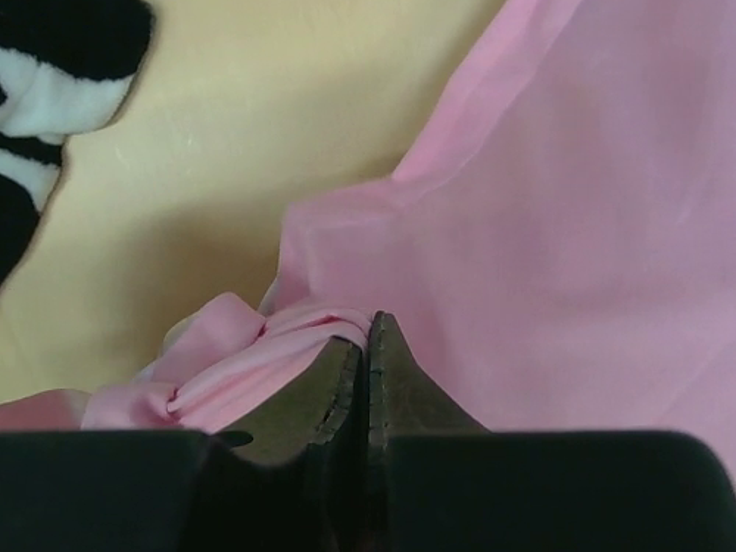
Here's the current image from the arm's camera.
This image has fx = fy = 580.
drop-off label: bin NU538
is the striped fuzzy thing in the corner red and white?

no, it's black and white

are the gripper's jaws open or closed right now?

closed on some fabric

Estimate the distance from the camera to the spot at pixel (x=473, y=209).

31.0 centimetres

Find the distance between the spot at pixel (x=487, y=137) and the camera.

30.9 centimetres

How far back from the lens is the point at pixel (x=626, y=161)?

30.3 centimetres

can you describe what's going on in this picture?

a dark gripper is pinching a bunched-up part of a pink cloth, with the rest of the cloth spread out on the right. it's all over a plain pale yellowish surface, and a fuzzy black and white item pokes in at the top left.

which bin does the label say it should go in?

bin NU538

